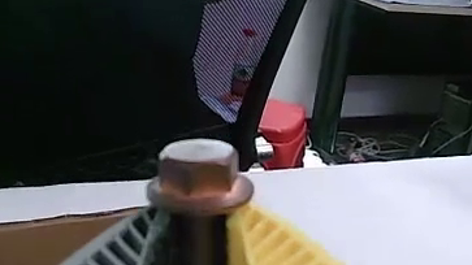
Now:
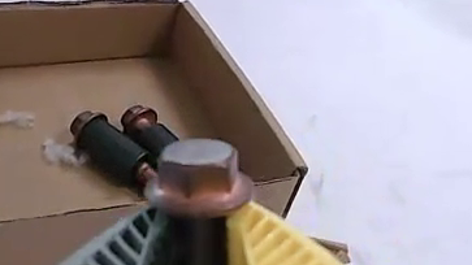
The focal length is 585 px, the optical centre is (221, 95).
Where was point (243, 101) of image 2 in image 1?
out of view
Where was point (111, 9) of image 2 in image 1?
hidden
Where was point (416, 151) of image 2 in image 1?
out of view
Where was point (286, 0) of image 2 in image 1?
[299, 190]
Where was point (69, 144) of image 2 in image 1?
out of view
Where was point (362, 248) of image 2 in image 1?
out of view
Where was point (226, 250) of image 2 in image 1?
on the gripper
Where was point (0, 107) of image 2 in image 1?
out of view
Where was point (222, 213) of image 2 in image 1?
on the gripper
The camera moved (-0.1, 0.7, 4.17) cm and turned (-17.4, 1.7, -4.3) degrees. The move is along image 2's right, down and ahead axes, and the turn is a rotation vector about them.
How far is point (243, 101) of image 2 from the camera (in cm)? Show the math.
Same point in image 1: out of view, so can't triangulate
Depth ~ 31.0 cm
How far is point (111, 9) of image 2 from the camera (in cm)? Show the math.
Same point in image 1: hidden, so can't triangulate
Depth ~ 36.5 cm
